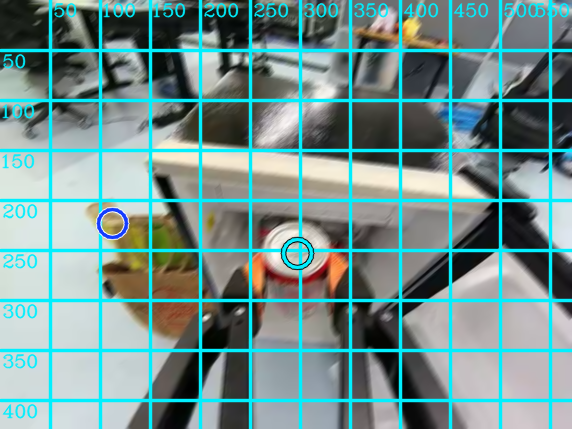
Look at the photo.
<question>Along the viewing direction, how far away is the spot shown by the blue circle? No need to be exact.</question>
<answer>827 mm.</answer>
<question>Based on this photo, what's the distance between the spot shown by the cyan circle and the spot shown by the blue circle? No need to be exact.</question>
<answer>960 mm.</answer>
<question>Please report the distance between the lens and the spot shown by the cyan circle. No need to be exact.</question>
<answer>185 mm.</answer>
